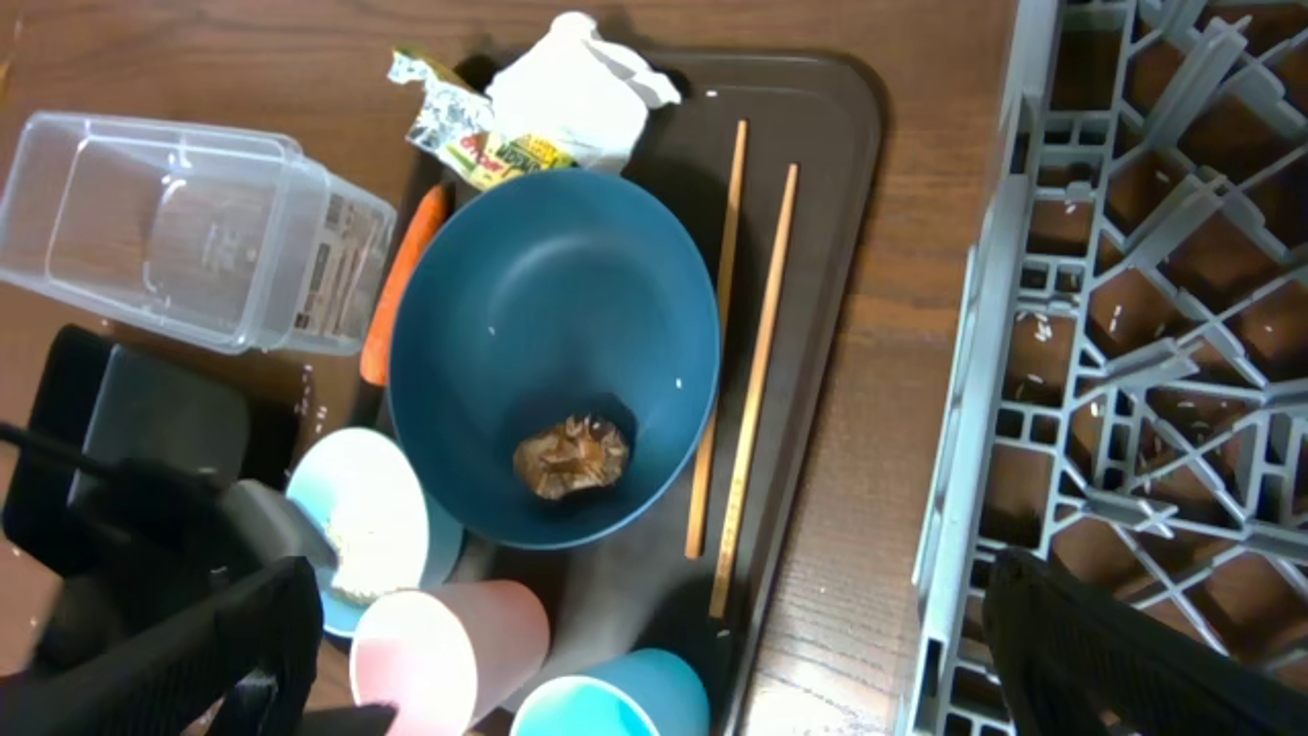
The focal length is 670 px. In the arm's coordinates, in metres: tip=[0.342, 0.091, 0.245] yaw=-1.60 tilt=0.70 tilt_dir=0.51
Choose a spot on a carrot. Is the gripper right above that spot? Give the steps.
Carrot: at (434, 207)
Where the gripper would land: (857, 512)
Error right in the image ≈ -0.258 m
Error up in the image ≈ 0.193 m
Image right, in the arm's axes = (cos(yaw), sin(yaw)) = (cos(-1.60), sin(-1.60)) = (-0.029, -1.000)
Image up, in the arm's axes = (-sin(yaw), cos(yaw)) = (1.000, -0.029)
Move = error right × image right + error up × image up = -0.258 × (-0.029, -1.000) + 0.193 × (1.000, -0.029) = (0.200, 0.252) m
New position = tip + move = (0.342, 0.091) + (0.200, 0.252) = (0.542, 0.343) m
Distance to move = √(0.200² + 0.252²) = 0.322 m
Lined up (within 0.02 m)? 0.322 ≥ 0.02, so no
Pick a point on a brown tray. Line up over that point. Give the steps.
Brown tray: at (620, 585)
Where the gripper would land: (857, 512)
Error right in the image ≈ -0.127 m
Error up in the image ≈ -0.042 m
Image right, in the arm's axes = (cos(yaw), sin(yaw)) = (cos(-1.60), sin(-1.60)) = (-0.029, -1.000)
Image up, in the arm's axes = (-sin(yaw), cos(yaw)) = (1.000, -0.029)
Move = error right × image right + error up × image up = -0.127 × (-0.029, -1.000) + (-0.042) × (1.000, -0.029) = (-0.038, 0.128) m
New position = tip + move = (0.342, 0.091) + (-0.038, 0.128) = (0.304, 0.219) m
Distance to move = √((-0.038)² + 0.128²) = 0.134 m
Lined up already (within 0.02 m)? 0.134 ≥ 0.02, so no
